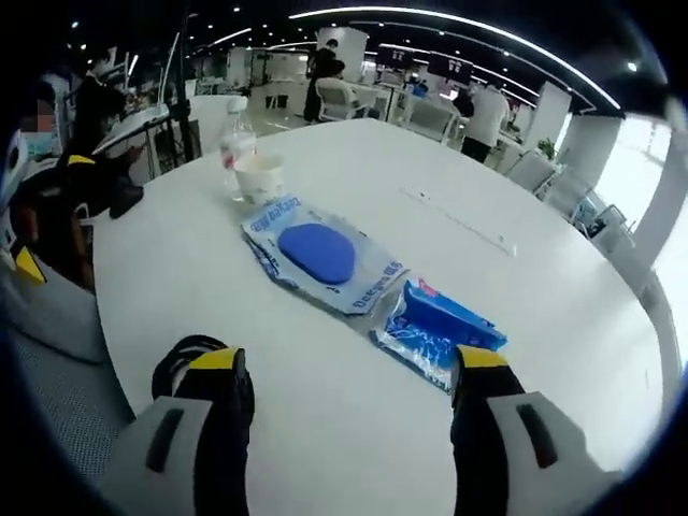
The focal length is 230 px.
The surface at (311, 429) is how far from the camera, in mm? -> Approximately 152 millimetres.
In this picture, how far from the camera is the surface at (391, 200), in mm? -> 426 millimetres.
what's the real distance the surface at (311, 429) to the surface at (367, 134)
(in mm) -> Straight line: 825 millimetres.
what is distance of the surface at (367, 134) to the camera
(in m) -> 0.733 metres or so.
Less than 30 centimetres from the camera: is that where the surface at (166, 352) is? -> yes
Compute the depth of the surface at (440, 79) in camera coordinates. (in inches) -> It's about 86.7 inches away.
